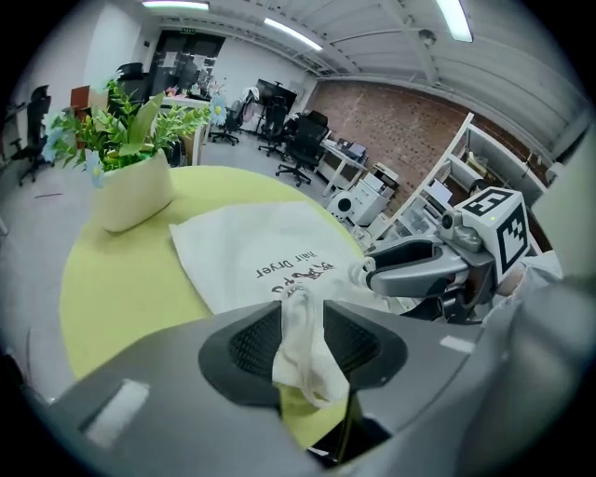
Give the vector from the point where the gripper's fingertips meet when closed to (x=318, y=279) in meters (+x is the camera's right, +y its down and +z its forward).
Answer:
(0.016, 0.006, 0.065)

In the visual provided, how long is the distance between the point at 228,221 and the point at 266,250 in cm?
6.8

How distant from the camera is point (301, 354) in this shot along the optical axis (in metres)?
0.11

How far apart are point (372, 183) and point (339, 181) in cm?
105.4

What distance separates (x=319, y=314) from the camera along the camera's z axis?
0.460 feet

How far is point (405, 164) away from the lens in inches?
68.90

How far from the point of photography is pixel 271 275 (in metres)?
0.16

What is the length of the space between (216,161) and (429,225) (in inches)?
106.65

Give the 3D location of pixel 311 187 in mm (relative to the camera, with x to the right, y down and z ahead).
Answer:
(199, -828, 2437)

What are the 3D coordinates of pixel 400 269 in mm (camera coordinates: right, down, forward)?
(97, 35, 117)

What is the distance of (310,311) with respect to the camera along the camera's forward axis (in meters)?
0.14

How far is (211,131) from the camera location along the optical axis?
2.49 m

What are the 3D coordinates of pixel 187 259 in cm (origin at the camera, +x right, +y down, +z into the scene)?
(-11.8, 2.7, 12.3)

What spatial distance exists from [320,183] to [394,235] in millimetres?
2000

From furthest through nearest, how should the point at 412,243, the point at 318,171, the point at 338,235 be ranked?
1. the point at 318,171
2. the point at 338,235
3. the point at 412,243

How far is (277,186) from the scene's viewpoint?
1.140 feet

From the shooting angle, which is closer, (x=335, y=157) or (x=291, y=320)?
(x=291, y=320)

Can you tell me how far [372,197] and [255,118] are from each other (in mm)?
4376

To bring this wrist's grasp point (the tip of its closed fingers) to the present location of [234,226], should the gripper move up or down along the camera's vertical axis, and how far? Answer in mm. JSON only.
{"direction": "up", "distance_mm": 63}

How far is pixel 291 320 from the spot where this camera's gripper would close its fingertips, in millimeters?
39

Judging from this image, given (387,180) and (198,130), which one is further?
(387,180)

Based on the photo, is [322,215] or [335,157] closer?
[322,215]

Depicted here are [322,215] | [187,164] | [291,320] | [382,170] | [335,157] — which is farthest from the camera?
[335,157]

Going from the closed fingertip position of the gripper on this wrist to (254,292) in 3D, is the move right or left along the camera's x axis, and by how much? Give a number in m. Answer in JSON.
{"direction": "left", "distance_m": 0.055}

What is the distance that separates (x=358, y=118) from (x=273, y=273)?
3514mm

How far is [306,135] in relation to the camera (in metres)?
2.05

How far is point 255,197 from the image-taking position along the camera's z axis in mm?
273
